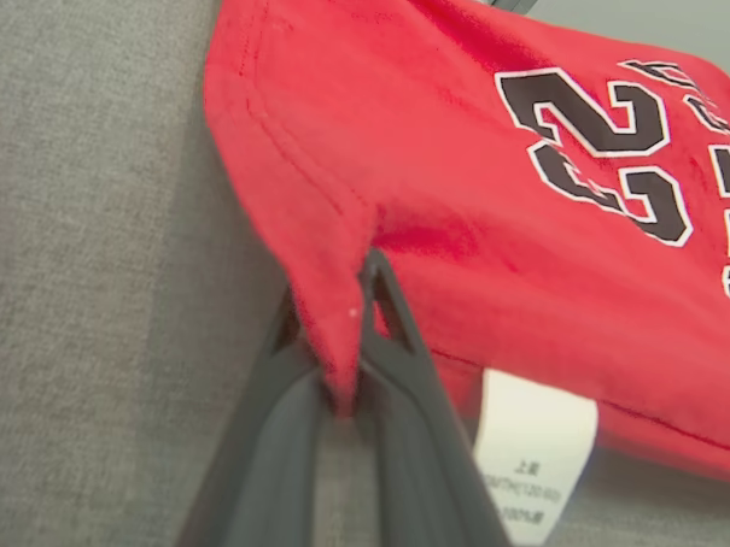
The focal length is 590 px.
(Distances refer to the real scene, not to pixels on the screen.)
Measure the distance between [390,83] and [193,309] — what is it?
120mm

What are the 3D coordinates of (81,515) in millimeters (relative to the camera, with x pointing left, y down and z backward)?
(57, 49, -117)

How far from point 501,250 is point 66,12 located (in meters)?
0.158

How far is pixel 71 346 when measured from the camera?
13.1cm

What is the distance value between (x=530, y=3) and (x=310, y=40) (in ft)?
1.794

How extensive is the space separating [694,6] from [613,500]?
68.7 cm

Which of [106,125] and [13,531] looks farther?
[106,125]

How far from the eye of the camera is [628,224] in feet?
0.784

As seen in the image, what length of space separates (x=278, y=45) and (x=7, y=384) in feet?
0.463

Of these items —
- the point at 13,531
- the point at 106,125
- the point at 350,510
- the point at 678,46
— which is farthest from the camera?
the point at 678,46

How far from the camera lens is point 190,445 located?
0.133 m

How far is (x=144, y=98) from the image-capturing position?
177 millimetres

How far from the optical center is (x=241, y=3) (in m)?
0.208

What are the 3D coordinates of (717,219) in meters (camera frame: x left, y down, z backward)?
(-0.159, -0.025, -0.273)

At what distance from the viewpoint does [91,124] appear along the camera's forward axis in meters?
0.163

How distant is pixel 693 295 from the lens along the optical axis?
0.219m

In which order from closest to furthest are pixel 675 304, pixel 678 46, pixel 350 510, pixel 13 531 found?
pixel 13 531 < pixel 350 510 < pixel 675 304 < pixel 678 46

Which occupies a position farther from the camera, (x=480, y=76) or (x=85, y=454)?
(x=480, y=76)

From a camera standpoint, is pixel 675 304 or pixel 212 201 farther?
pixel 675 304

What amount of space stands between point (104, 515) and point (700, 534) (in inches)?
6.98

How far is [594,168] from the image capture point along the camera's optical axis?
0.846 ft

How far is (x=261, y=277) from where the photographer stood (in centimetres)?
16.4

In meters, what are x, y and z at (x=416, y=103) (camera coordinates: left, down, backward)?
(-0.020, -0.065, -0.220)
